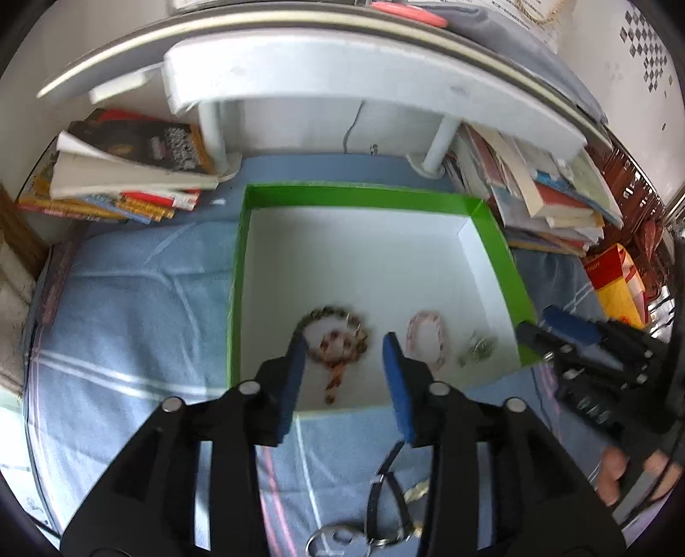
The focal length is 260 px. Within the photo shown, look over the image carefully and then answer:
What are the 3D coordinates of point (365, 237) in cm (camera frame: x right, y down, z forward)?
(2.7, -4.2, 31.1)

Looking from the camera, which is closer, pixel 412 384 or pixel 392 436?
pixel 412 384

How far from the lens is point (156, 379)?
193 millimetres

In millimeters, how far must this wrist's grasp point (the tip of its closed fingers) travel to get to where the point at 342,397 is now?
119

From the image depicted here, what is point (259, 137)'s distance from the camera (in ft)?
1.247

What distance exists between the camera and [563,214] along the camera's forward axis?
24.9 centimetres

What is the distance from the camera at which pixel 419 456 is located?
0.200m

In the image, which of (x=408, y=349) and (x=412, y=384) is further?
(x=408, y=349)

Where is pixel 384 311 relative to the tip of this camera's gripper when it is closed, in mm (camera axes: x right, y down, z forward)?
(44, 6, 140)

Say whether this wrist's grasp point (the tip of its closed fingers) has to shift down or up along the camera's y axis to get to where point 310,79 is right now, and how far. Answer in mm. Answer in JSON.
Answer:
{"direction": "up", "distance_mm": 107}

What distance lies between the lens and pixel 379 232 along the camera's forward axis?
314 millimetres

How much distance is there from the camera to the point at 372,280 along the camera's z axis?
28.7 centimetres

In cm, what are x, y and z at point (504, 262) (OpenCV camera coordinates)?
(18.2, -1.1, 25.7)

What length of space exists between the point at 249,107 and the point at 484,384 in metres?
0.490

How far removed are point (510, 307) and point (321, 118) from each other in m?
0.384

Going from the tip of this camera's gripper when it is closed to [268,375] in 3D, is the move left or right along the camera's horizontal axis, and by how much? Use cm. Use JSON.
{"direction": "left", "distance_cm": 2.5}

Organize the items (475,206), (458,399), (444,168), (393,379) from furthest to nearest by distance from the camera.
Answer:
(444,168), (475,206), (393,379), (458,399)

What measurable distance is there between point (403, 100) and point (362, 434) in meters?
0.248

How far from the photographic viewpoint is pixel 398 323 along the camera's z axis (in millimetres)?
267

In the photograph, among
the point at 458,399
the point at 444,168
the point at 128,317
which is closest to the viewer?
the point at 458,399

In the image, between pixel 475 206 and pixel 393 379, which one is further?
pixel 475 206

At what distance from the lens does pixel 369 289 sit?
28.1cm

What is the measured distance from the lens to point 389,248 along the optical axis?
0.312m

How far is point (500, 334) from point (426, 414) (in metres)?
0.251

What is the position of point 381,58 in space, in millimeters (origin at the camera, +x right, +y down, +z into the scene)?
(15, -80, 74)

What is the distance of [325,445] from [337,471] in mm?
29

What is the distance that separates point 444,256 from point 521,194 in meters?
0.133
